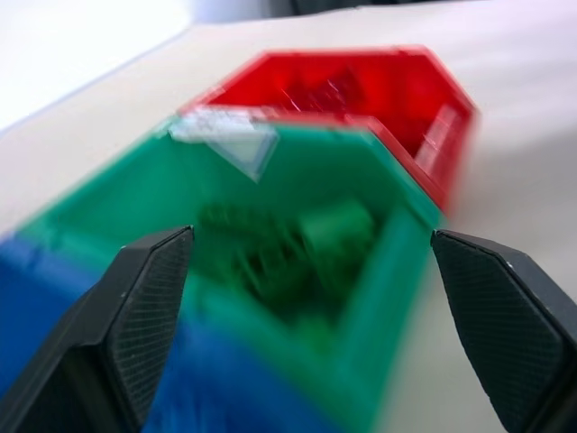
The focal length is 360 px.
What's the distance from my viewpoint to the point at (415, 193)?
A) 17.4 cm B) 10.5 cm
A)
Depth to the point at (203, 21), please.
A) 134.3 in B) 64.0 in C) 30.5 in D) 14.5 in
C)
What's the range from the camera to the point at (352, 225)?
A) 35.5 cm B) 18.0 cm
B)
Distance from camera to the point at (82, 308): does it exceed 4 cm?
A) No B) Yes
B)
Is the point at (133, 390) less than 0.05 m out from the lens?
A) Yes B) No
B)
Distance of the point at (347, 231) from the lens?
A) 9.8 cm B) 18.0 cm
B)
